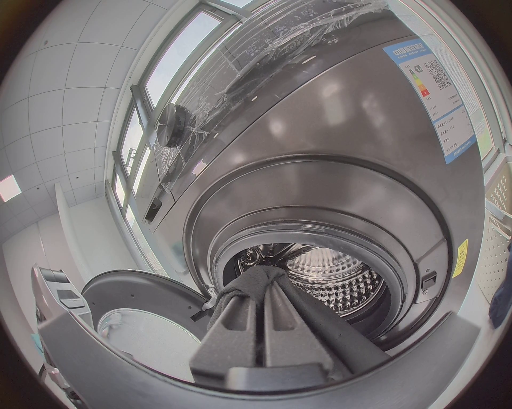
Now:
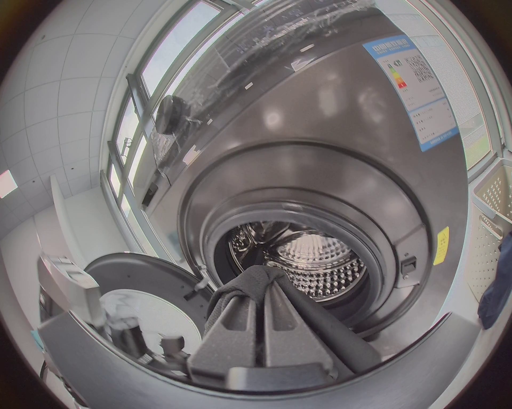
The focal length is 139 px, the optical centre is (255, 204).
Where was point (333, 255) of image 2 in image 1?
[344, 267]
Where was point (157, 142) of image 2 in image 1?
[160, 155]
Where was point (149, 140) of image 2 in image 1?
[153, 152]
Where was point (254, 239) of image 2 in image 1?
[261, 252]
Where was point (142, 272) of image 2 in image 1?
[146, 291]
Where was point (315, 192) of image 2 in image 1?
[337, 212]
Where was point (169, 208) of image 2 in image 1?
[174, 226]
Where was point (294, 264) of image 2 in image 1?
[303, 278]
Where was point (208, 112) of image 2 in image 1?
[216, 123]
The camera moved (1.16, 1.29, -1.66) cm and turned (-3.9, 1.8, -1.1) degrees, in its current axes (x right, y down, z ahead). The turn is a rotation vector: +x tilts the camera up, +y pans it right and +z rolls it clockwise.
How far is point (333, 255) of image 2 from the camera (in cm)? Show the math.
In image 1: (344, 267)
Lens distortion: too large to triangulate
Depth by eye ≈ 44.7 cm
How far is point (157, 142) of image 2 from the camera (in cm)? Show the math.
In image 1: (160, 155)
Lens distortion: too large to triangulate
Depth by eye ≈ 19.5 cm
